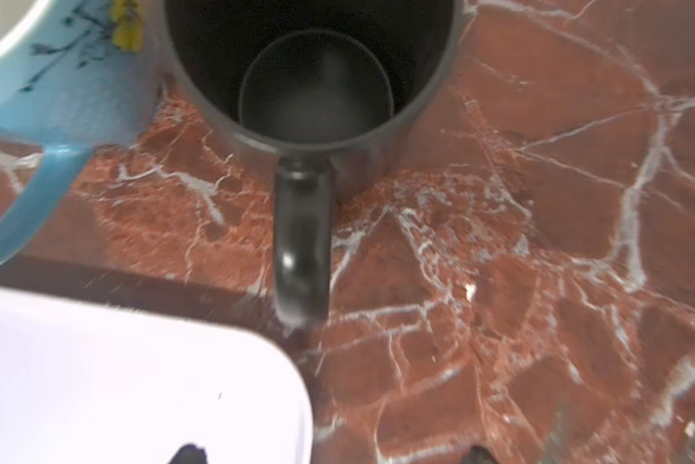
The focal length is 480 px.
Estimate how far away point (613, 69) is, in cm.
22.2
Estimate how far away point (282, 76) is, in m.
0.215
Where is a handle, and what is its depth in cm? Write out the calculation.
Location: (303, 190)
Opposite edges: (274, 243), (329, 244)
Apparent span = √((329 - 274)² + (244 - 243)²) = 55 px
True span ≈ 1.5 cm
Distance from the camera = focal length × true span / apparent span = 480 × 1.5 / 55 = 13.1 cm
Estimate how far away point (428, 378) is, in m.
0.201
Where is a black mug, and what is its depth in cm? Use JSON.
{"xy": [294, 91], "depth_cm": 21.5}
